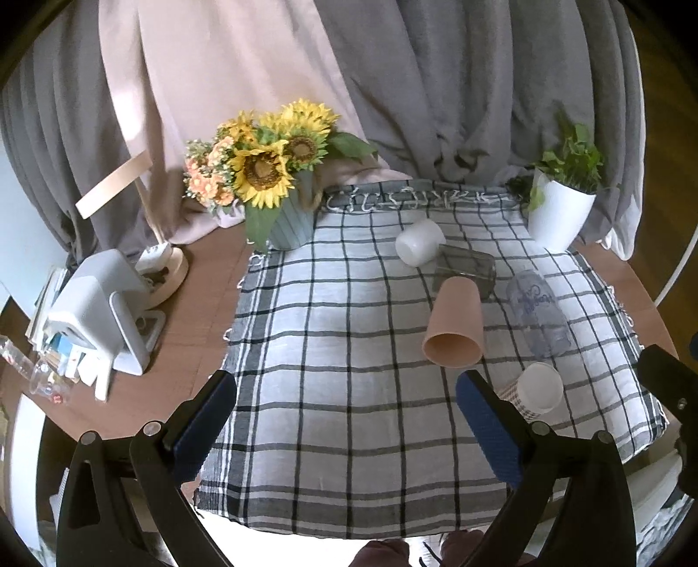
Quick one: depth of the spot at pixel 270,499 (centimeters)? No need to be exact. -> 23 centimeters.
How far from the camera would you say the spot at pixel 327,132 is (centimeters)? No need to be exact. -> 36 centimeters.
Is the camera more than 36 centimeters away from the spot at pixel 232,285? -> Yes.
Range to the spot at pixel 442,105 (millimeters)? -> 402 millimeters.
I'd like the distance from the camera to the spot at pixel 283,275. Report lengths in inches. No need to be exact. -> 18 inches.
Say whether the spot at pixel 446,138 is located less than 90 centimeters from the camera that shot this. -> Yes.
